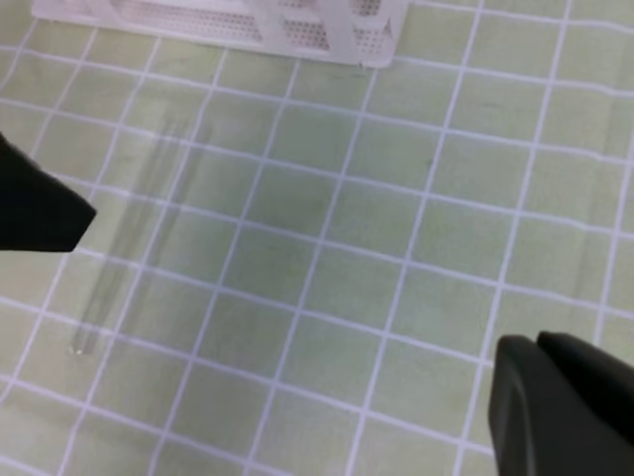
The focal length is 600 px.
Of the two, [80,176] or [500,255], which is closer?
[500,255]

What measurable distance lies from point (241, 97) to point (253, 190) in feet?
0.199

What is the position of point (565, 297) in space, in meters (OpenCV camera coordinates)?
(0.125, 0.020, 0.293)

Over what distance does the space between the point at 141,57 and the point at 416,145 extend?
0.182 meters

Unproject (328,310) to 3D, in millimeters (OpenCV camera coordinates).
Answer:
(11, 29, 312)

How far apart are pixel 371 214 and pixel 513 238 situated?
0.239 feet

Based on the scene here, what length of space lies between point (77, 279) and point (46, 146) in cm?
9.0

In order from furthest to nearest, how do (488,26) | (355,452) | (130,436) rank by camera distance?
(488,26) > (130,436) > (355,452)

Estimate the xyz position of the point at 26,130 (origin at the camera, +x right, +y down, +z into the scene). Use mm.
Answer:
(-174, -77, 377)

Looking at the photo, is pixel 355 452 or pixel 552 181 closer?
pixel 355 452

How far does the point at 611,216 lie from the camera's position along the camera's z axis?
0.300 meters

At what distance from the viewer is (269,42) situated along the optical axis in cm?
35.1

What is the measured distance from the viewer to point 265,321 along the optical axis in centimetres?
31.6

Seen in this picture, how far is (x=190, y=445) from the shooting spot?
0.304m

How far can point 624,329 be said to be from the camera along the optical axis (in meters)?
0.284

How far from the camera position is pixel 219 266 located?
12.95 inches

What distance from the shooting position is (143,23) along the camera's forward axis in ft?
1.232

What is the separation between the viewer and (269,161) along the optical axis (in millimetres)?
343

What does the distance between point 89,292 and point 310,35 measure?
0.188 metres

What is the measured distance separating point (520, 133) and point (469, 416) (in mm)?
149

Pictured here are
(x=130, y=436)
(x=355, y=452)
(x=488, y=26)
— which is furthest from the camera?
(x=488, y=26)

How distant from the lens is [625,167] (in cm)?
30.6

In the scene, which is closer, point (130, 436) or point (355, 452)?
point (355, 452)
